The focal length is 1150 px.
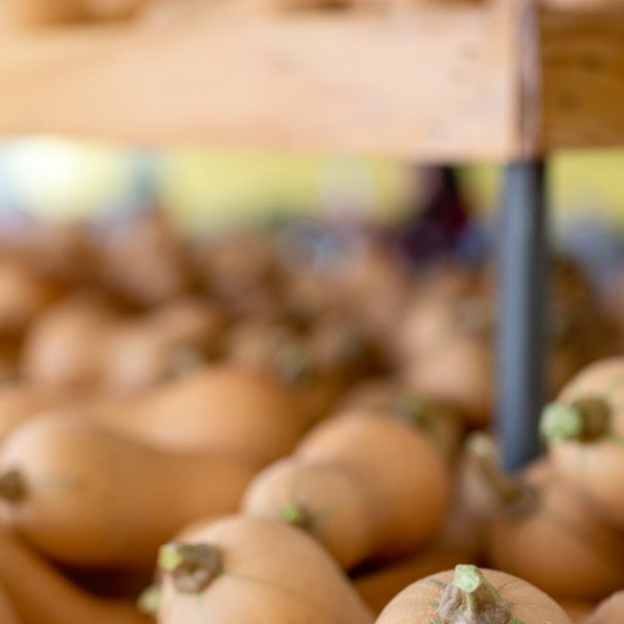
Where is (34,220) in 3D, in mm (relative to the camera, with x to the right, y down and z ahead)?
(-663, -218, 2780)

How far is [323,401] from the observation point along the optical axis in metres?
1.35

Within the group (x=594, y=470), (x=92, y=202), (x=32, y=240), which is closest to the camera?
(x=594, y=470)

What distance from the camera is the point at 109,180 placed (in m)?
5.82

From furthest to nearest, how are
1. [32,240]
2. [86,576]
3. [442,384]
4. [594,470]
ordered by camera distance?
[32,240] > [442,384] > [86,576] > [594,470]

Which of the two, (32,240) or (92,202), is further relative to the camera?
(92,202)

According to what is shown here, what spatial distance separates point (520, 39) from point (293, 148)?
0.28m

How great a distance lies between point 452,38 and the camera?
2.85 feet

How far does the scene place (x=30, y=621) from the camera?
928mm

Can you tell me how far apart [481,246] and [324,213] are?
1011mm

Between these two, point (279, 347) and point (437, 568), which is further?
point (279, 347)

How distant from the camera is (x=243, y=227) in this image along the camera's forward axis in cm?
294

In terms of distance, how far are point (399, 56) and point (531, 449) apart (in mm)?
374

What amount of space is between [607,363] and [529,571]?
0.18 metres

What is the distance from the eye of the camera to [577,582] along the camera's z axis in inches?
36.1

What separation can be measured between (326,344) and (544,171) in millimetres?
601

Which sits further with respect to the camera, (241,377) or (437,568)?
(241,377)

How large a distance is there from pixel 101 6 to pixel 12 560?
82 cm

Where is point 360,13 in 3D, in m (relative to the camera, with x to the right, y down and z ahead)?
(0.05, -0.28, 1.09)

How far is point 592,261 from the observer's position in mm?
2527

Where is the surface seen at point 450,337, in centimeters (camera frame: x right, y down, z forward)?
(17, 3, 144)

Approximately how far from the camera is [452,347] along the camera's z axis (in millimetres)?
1387

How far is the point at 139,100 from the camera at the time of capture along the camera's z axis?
1130 millimetres
